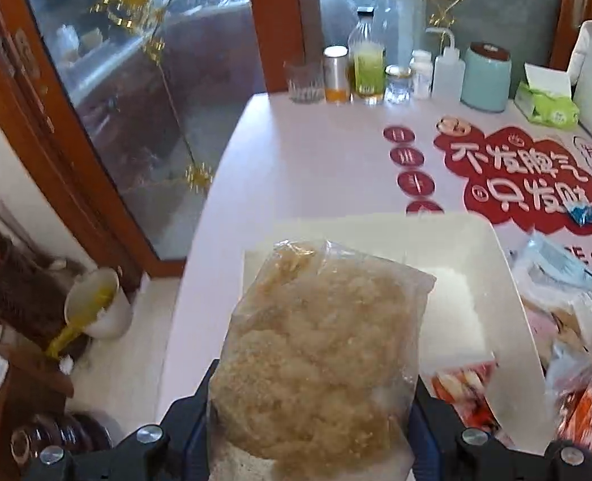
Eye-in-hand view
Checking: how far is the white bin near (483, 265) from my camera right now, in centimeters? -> 31.8
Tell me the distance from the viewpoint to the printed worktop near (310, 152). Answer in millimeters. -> 556
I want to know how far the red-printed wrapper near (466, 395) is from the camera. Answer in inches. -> 9.0
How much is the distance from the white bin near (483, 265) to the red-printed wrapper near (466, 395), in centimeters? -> 14.5
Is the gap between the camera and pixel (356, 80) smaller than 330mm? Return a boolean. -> false
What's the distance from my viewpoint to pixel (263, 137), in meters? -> 0.606
